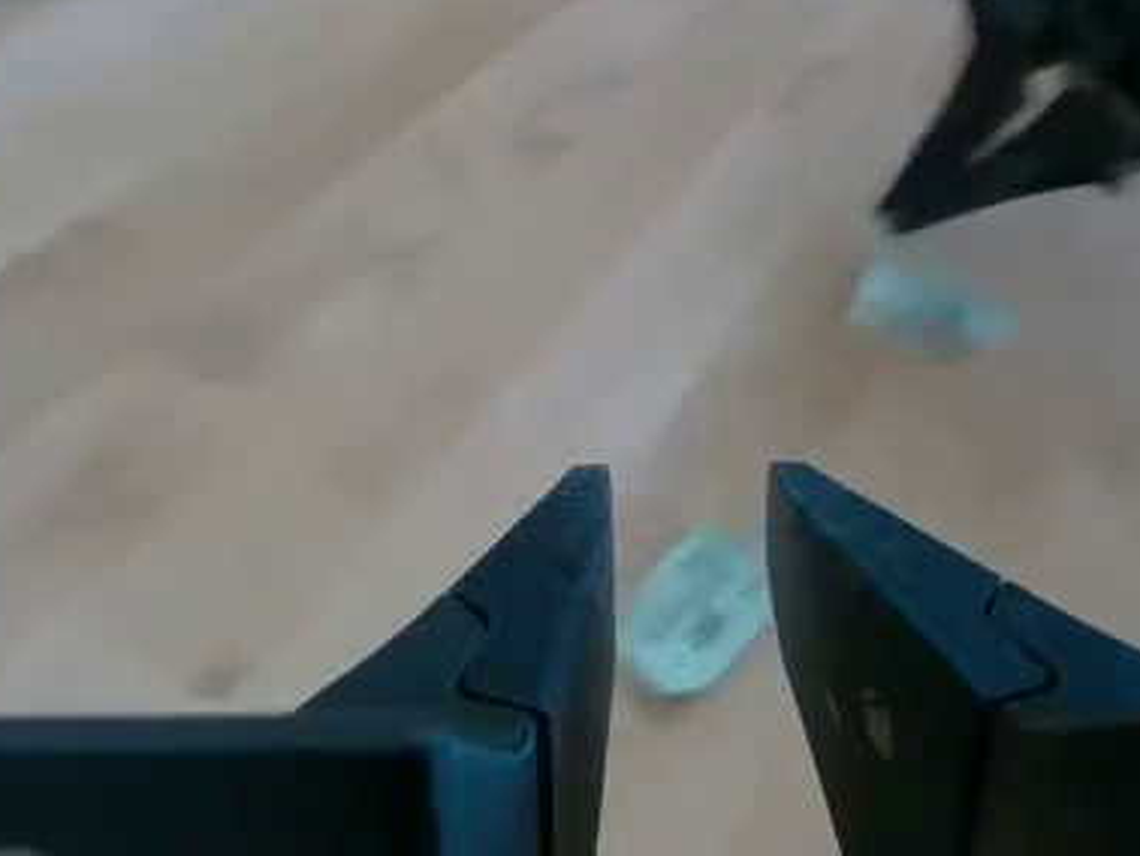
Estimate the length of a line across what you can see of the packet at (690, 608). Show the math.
True size ≈ 3.4 cm
Endpoints: (649, 568), (741, 659)
Apparent size = √((741 − 649)² + (659 − 568)²) = 129 px
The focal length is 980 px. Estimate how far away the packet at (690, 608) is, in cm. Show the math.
Distance from the camera = focal length × true size ÷ apparent size = 980 × 3.4 ÷ 129 = 25.8 cm
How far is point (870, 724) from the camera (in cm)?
7.7
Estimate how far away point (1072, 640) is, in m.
0.066
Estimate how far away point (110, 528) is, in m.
0.246
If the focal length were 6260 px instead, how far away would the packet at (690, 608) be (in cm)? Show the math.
Distance from the camera = focal length × true size ÷ apparent size = 6260 × 3.4 ÷ 129 = 165.0 cm
